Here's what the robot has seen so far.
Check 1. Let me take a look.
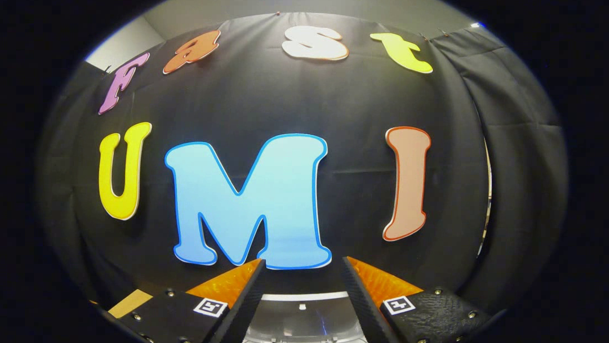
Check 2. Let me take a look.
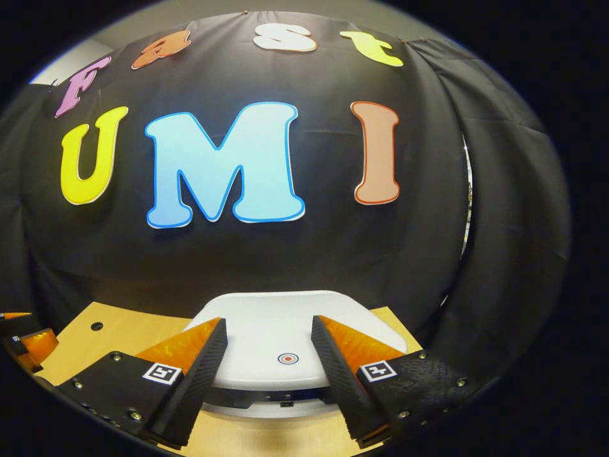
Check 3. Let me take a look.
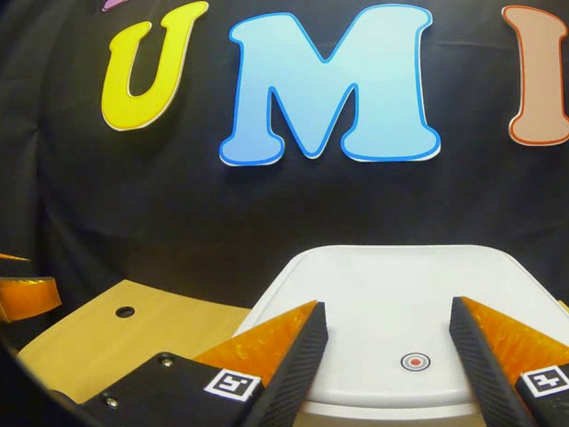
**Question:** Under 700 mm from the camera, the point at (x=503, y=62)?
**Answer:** Yes

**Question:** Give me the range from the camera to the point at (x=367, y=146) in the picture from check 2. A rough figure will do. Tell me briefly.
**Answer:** Around 426 mm.

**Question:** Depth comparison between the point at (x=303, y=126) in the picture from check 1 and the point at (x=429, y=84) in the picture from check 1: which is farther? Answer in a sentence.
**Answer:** That's the point at (x=429, y=84) in the picture from check 1.

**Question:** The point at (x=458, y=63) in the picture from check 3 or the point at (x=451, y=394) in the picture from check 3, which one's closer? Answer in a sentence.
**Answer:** The point at (x=451, y=394) in the picture from check 3 is closer to the camera.

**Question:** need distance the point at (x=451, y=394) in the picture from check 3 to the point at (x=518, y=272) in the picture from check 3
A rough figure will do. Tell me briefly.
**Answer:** Straight line: 153 mm.

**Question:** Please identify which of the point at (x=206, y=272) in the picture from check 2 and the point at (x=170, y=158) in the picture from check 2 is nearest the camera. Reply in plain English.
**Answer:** The point at (x=170, y=158) in the picture from check 2, it seems.

